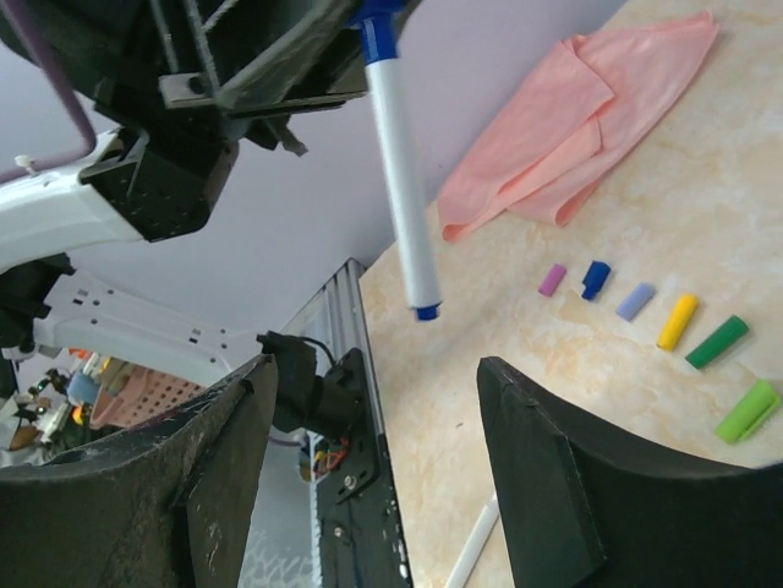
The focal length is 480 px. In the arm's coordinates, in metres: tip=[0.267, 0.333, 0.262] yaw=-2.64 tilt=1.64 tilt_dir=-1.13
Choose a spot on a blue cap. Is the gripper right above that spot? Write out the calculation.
Blue cap: pixel (428, 312)
Where the gripper would land: (689, 550)
Error right in the picture ≈ 0.024 m (measured parallel to the ground, though from here the point appears left of the landing spot)
Error up in the picture ≈ 0.003 m
Picture right, in the arm's axes = (cos(yaw), sin(yaw)) = (cos(-2.64), sin(-2.64)) = (-0.877, -0.481)
Picture up, in the arm's axes = (-sin(yaw), cos(yaw)) = (0.481, -0.877)
Move = error right × picture right + error up × picture up = 0.024 × (-0.877, -0.481) + 0.003 × (0.481, -0.877) = (-0.020, -0.014) m
Target = tip + move = (0.267, 0.333) + (-0.020, -0.014) = (0.247, 0.319) m
Distance to move = √((-0.020)² + (-0.014)²) = 0.024 m
Lined up (within 0.02 m)? 0.024 ≥ 0.02, so no
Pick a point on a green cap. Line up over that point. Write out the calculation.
Green cap: pixel (760, 403)
Where the gripper would land: (689, 550)
Error right in the picture ≈ 0.073 m
Error up in the picture ≈ 0.059 m
Picture right, in the arm's axes = (cos(yaw), sin(yaw)) = (cos(-2.64), sin(-2.64)) = (-0.877, -0.481)
Picture up, in the arm's axes = (-sin(yaw), cos(yaw)) = (0.481, -0.877)
Move = error right × picture right + error up × picture up = 0.073 × (-0.877, -0.481) + 0.059 × (0.481, -0.877) = (-0.036, -0.087) m
Target = tip + move = (0.267, 0.333) + (-0.036, -0.087) = (0.231, 0.246) m
Distance to move = √((-0.036)² + (-0.087)²) = 0.094 m
Already lined up (within 0.02 m)? 0.094 ≥ 0.02, so no
